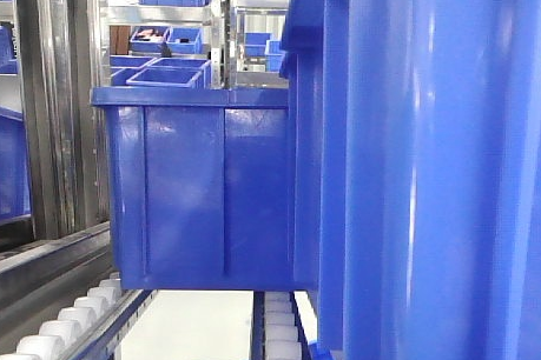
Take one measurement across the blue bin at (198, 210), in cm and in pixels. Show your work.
Real span ≈ 17.9 cm
Endpoints: (189, 89), (204, 289)
Apparent span = √((204 - 189)² + (289 - 89)²) = 201 px
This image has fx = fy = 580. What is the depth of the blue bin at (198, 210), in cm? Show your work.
Depth = focal length · real span / apparent span = 580 · 17.9 / 201 = 51.7 cm
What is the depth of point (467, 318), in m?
0.167
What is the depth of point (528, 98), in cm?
14.9
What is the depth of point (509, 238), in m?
0.157
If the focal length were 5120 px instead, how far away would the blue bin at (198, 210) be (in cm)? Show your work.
Depth = focal length · real span / apparent span = 5120 · 17.9 / 201 = 456.0 cm
